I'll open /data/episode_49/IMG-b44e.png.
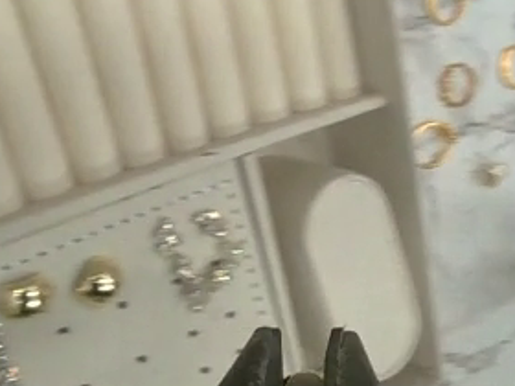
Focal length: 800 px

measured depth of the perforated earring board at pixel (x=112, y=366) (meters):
0.211
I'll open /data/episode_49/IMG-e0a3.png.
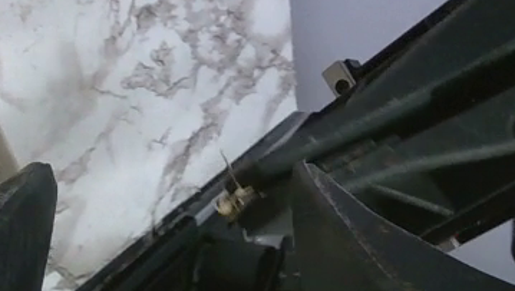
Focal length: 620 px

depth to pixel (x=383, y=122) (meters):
0.177
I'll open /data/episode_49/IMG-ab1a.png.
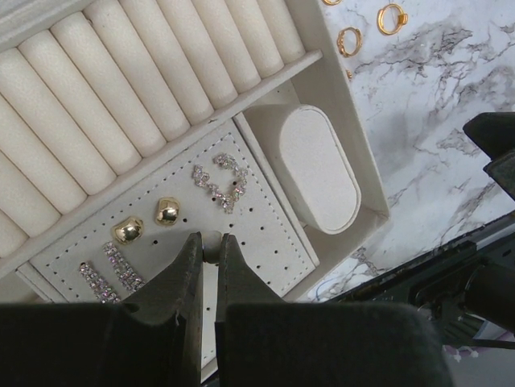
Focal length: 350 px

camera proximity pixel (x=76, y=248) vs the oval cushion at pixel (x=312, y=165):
pixel (x=76, y=248)
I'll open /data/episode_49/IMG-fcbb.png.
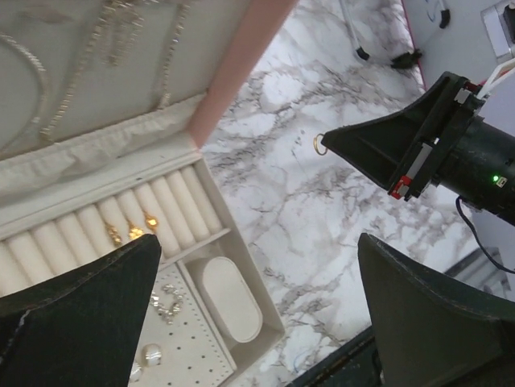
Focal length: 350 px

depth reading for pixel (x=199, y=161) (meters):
0.282
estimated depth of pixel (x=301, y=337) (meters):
0.397
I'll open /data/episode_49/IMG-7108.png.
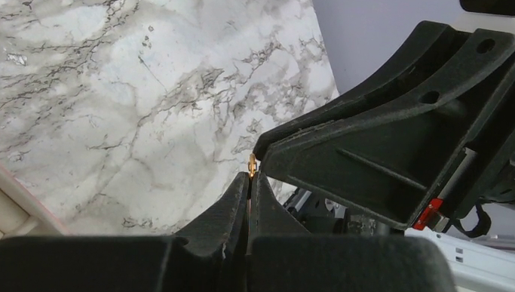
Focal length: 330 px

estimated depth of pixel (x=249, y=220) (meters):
0.092
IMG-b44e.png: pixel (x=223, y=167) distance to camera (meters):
0.221
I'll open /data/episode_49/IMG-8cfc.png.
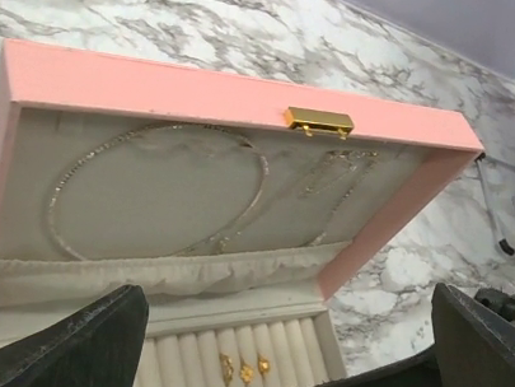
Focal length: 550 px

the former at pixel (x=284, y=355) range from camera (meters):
0.376
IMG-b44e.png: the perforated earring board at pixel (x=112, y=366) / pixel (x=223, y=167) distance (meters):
0.060
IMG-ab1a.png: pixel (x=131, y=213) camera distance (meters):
0.142
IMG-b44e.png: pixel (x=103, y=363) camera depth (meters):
0.209
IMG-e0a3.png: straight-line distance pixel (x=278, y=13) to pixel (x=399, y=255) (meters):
0.603
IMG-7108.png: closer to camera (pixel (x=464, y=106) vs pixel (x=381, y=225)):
pixel (x=464, y=106)
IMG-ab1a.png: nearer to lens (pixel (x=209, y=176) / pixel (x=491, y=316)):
pixel (x=209, y=176)
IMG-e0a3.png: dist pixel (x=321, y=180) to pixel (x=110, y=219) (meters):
0.312
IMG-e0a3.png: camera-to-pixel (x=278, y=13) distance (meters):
0.674
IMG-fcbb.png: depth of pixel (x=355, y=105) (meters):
0.518
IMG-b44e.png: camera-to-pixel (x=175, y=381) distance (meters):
0.221
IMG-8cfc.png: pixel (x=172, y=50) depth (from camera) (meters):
0.547
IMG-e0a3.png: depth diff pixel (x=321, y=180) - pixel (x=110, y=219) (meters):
-0.288
